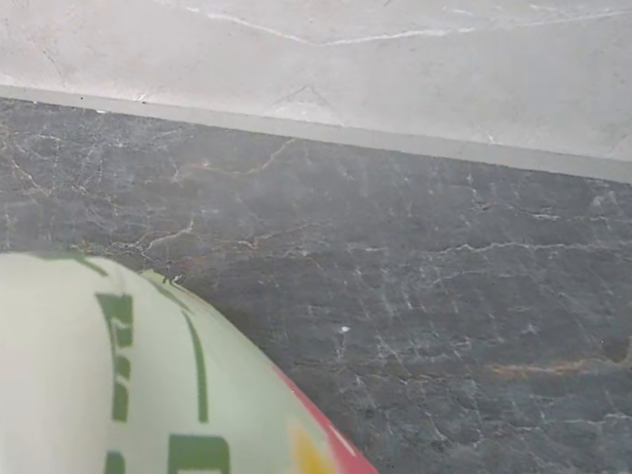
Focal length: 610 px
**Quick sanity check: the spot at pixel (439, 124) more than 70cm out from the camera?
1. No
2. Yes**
1.

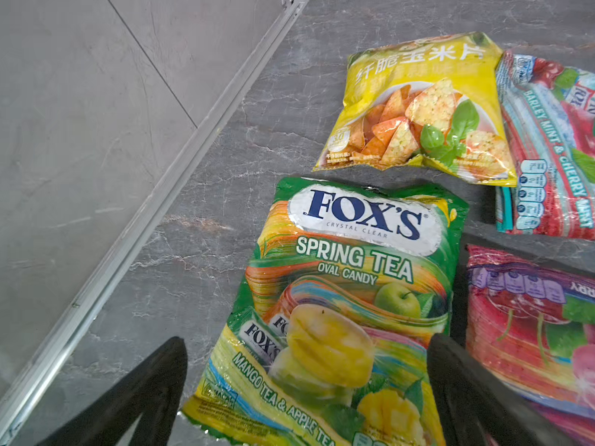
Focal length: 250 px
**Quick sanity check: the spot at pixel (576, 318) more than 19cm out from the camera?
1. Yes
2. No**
2.

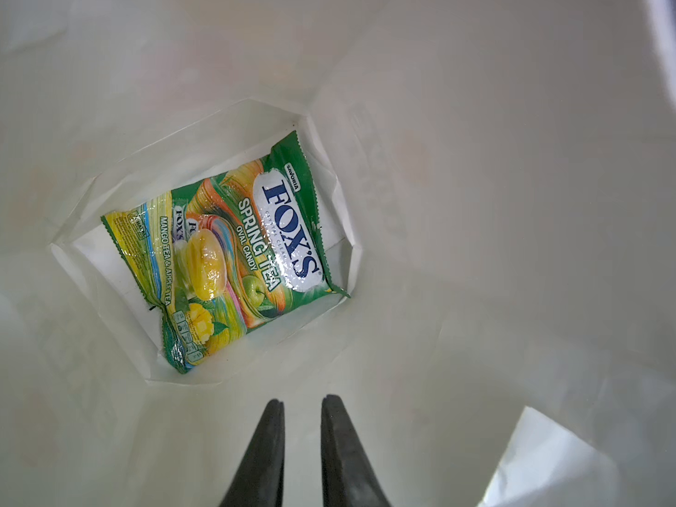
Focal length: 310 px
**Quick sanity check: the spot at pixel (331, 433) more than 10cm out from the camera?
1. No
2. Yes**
1.

